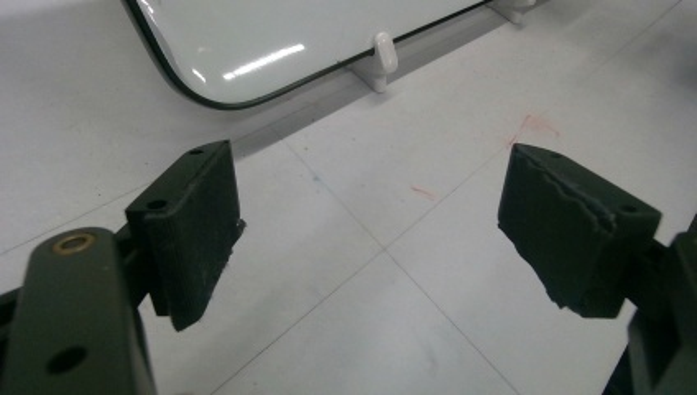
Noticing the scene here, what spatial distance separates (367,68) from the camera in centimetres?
22.1

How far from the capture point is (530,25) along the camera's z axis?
31.1 cm

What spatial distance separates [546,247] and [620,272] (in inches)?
0.63

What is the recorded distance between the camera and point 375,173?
0.639 feet

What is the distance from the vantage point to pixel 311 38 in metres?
0.182

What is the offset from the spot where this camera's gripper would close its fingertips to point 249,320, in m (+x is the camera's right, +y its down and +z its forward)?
(-0.045, 0.054, 0.036)

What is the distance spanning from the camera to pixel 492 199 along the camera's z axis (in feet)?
0.657

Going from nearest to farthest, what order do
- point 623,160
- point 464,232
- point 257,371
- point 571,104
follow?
point 257,371 < point 464,232 < point 623,160 < point 571,104

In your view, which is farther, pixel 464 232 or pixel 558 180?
pixel 464 232

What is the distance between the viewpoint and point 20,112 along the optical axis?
0.174 metres

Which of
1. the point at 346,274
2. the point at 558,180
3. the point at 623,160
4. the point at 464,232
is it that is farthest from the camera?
the point at 623,160

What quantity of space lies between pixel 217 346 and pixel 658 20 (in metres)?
0.493

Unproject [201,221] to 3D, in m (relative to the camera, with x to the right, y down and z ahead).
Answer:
(-0.034, 0.005, 0.082)

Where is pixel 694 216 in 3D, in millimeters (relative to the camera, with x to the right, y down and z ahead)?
(212, 11, 217)

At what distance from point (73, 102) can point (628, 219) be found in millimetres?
234

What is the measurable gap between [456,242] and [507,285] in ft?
0.103

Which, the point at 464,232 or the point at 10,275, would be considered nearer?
the point at 10,275

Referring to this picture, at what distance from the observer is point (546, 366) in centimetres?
15.7

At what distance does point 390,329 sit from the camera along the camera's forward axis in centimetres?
15.2

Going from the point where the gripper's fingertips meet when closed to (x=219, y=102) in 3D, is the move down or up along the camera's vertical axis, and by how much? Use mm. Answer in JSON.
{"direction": "up", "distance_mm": 38}

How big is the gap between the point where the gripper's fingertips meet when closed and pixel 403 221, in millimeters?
80

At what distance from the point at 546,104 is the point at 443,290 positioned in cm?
17.4

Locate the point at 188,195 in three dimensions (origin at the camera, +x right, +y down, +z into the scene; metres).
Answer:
(-0.035, -0.001, 0.077)

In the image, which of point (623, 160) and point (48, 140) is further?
point (623, 160)

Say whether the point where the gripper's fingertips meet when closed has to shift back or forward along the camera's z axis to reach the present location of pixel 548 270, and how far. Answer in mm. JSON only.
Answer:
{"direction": "back", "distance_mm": 21}

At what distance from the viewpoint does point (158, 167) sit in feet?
0.566

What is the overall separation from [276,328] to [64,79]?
0.574 feet
